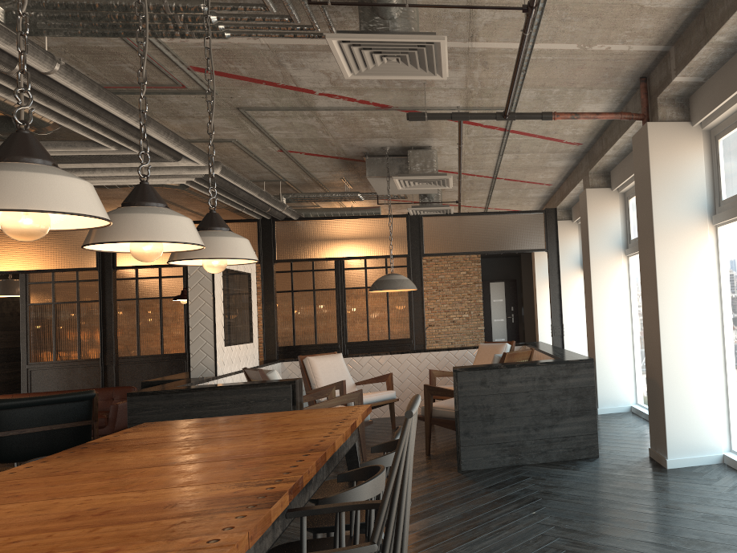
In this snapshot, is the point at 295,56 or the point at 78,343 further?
the point at 78,343

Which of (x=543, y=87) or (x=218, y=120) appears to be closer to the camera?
(x=543, y=87)

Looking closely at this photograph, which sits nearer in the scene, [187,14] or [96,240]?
[96,240]

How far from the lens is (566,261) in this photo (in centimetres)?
1025

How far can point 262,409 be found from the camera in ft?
18.5

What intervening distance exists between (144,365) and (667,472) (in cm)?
849

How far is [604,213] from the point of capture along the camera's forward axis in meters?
7.50

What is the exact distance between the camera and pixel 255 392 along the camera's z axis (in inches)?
222

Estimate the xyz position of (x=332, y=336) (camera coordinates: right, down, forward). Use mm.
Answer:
(-487, 922, 10911)

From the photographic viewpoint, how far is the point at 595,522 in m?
3.68

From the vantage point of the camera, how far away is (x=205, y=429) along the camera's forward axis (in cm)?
354

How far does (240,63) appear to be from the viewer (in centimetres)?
517

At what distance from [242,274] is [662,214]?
15.2 feet

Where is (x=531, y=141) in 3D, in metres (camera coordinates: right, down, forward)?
(1.70, -1.47, 7.12)

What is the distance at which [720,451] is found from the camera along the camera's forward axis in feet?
15.0

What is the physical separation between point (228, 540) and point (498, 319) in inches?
609

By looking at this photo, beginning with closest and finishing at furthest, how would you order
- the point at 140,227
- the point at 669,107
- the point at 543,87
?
the point at 140,227
the point at 669,107
the point at 543,87

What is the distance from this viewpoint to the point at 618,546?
3.26 m

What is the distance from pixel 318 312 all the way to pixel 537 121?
554 cm

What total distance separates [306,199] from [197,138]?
7.54 ft

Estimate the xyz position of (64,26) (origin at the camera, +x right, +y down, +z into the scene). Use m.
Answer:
(-1.50, -1.31, 4.16)

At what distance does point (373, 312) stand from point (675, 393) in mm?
6582

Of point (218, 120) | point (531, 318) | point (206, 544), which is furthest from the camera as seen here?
point (531, 318)
